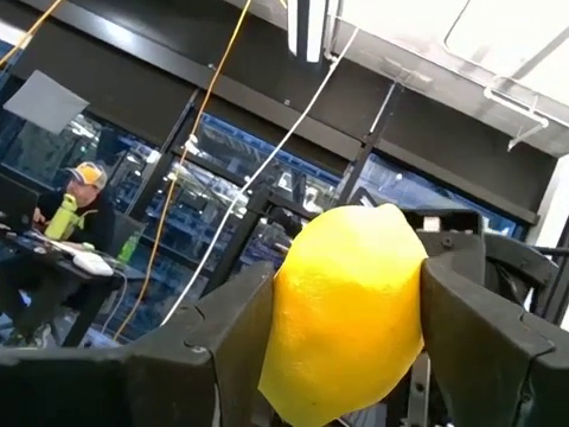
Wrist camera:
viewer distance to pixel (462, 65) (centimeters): 312
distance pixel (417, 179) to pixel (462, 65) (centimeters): 105
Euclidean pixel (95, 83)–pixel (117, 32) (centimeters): 53
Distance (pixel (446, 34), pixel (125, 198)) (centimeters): 305
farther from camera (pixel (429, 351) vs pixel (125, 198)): pixel (125, 198)
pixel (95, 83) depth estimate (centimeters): 369
